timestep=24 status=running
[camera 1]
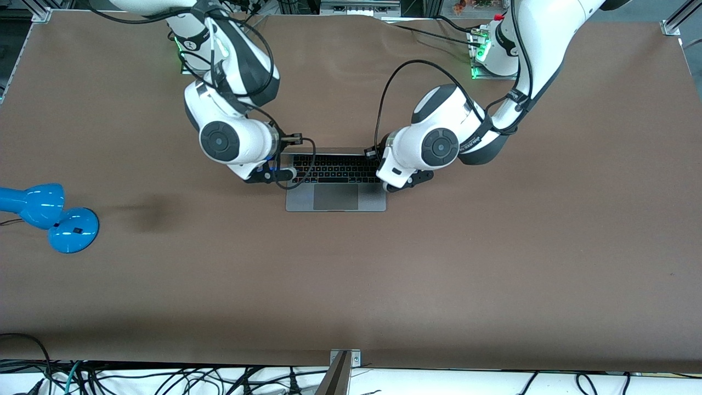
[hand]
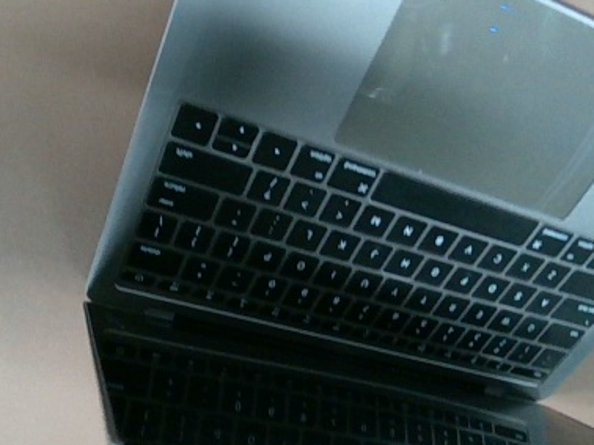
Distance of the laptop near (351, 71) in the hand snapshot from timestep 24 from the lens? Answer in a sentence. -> The distance between the lens and the laptop near (351, 71) in the hand snapshot from timestep 24 is 26.6 centimetres.
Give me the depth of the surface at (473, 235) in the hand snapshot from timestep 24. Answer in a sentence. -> The camera sees the surface at (473, 235) in the hand snapshot from timestep 24 at a depth of 32.8 centimetres.
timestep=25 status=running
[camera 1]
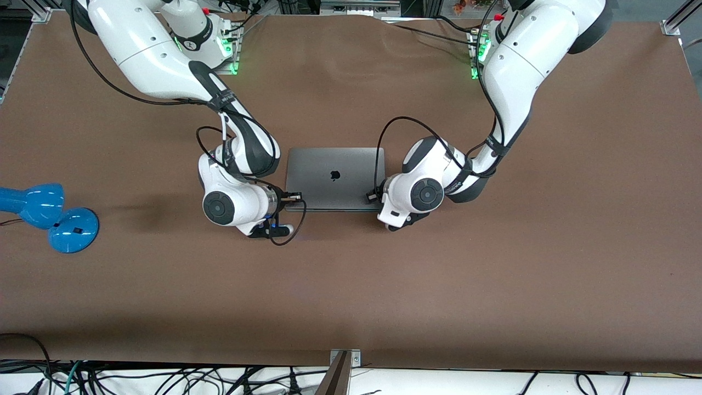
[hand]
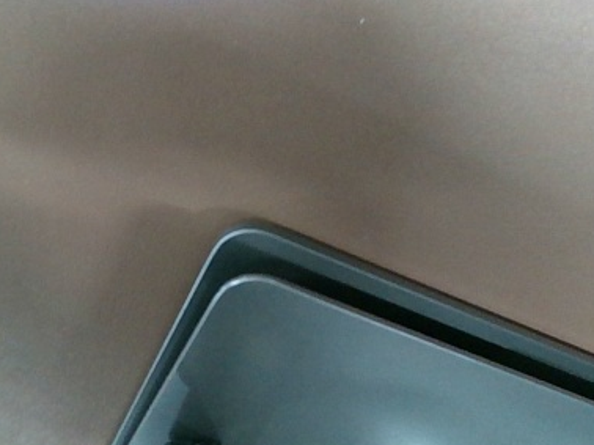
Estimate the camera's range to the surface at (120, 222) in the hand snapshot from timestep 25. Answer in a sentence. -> The surface at (120, 222) in the hand snapshot from timestep 25 lies at roughly 14.6 centimetres from the camera.
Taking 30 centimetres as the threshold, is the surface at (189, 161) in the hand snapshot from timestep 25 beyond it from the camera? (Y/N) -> N
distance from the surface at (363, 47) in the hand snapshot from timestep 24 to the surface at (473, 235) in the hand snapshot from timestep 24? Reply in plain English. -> Straight-line distance, the surface at (363, 47) in the hand snapshot from timestep 24 to the surface at (473, 235) in the hand snapshot from timestep 24: 12.2 centimetres.
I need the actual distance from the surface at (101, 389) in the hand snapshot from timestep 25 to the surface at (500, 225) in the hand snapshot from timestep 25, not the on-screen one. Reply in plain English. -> Straight-line distance, the surface at (101, 389) in the hand snapshot from timestep 25 to the surface at (500, 225) in the hand snapshot from timestep 25: 11.8 centimetres.
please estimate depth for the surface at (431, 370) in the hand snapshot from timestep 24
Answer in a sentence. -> Relative to the camera, the surface at (431, 370) in the hand snapshot from timestep 24 sits at a depth of 38.0 centimetres.
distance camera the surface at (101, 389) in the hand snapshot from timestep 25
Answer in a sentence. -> The surface at (101, 389) in the hand snapshot from timestep 25 sits 16.9 centimetres from the camera.
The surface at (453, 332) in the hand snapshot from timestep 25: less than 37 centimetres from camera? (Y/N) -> Y
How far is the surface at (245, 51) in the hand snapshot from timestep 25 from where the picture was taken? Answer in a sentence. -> The depth of the surface at (245, 51) in the hand snapshot from timestep 25 is 13.1 centimetres.
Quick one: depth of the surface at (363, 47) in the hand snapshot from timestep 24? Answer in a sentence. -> The distance from the camera to the surface at (363, 47) in the hand snapshot from timestep 24 is 26.1 centimetres.
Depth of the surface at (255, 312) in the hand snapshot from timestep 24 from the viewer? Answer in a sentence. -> The surface at (255, 312) in the hand snapshot from timestep 24 is at a depth of 32.9 centimetres.
